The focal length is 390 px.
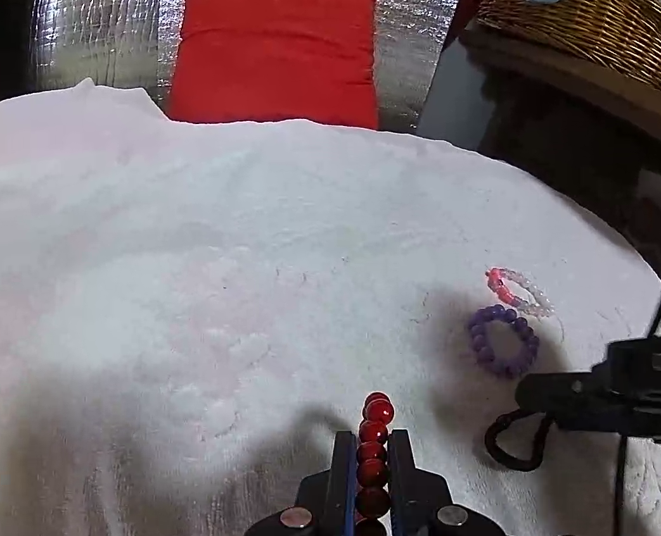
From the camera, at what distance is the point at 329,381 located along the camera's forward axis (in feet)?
0.605

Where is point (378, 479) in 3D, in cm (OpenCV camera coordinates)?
(1.3, 5.8, 9.5)

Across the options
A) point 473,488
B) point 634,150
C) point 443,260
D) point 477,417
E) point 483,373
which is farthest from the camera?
point 634,150

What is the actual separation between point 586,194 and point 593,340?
0.748 m

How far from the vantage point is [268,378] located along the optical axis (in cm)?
18.1

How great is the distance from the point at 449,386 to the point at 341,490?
13.1 cm

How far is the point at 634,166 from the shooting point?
2.248 ft

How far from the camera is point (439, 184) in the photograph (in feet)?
1.460

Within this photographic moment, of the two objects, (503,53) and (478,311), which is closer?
(478,311)

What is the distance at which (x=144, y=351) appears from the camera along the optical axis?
0.183 metres

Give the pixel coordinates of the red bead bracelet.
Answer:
(372, 465)

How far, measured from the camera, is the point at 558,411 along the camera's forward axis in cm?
14.9

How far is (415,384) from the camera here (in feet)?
0.623

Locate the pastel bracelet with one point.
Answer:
[518,292]

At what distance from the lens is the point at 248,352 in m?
0.192

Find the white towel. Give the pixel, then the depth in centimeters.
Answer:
(143, 300), 21.2 centimeters

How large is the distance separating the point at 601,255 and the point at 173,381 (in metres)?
0.483

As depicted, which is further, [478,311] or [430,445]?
[478,311]

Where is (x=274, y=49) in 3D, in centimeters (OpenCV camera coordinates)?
(-11.6, -43.2, 66.9)

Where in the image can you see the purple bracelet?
(504,339)

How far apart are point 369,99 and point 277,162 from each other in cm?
41.6
